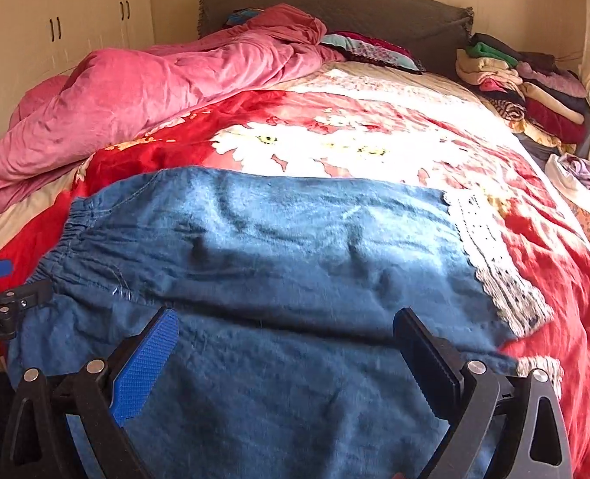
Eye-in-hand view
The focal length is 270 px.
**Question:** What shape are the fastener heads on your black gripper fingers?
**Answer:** Round

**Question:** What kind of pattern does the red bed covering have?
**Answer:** It has a floral pattern with large cream flowers.

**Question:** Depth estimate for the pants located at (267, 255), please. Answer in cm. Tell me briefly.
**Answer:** It's roughly 21.3 cm from the lens.

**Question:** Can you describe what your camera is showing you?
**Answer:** A blue denim garment is spread out on a bed in front of my two gripper fingers, with bedding and a stack of folded clothes behind it.

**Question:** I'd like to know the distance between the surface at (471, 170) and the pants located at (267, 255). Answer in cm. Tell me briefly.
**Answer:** Around 36.7 cm.

